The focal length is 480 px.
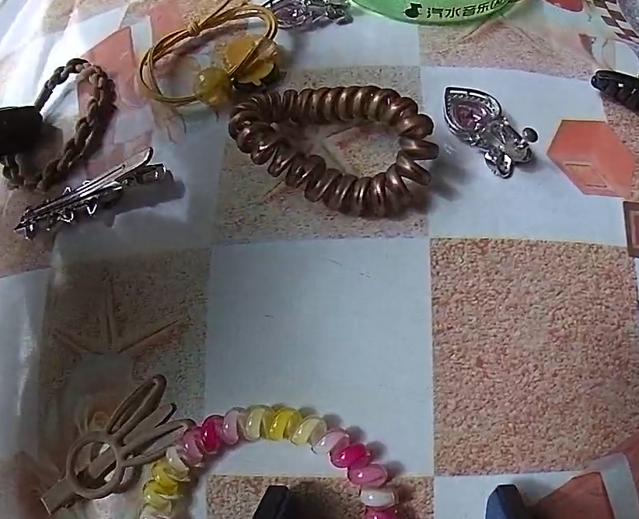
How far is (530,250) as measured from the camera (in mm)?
128

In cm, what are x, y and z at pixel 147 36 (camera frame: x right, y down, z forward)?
(-7.5, -9.9, 18.1)

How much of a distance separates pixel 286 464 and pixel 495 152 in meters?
0.108

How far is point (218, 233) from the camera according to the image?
143mm

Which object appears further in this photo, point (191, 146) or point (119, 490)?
point (191, 146)

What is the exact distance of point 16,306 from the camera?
0.488ft

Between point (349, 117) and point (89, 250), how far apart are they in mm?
93

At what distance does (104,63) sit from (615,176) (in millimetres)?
200

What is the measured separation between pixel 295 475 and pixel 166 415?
0.135ft

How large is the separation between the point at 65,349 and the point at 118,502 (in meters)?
0.052

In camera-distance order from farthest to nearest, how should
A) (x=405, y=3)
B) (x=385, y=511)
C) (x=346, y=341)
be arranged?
(x=405, y=3), (x=346, y=341), (x=385, y=511)

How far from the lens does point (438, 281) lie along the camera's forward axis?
12.8cm

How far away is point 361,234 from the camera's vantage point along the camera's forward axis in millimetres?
136

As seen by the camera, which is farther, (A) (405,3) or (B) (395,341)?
(A) (405,3)

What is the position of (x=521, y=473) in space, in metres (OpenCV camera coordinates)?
(0.053, 0.055, 0.108)

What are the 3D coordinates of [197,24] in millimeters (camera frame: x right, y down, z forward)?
(-49, -93, 167)

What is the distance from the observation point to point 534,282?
124mm

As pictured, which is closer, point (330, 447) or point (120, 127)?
point (330, 447)

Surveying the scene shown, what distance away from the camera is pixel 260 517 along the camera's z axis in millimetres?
93

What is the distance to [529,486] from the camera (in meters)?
0.106

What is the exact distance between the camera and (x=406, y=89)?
152 mm

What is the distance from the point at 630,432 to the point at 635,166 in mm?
87

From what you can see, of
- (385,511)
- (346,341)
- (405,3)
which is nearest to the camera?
(385,511)
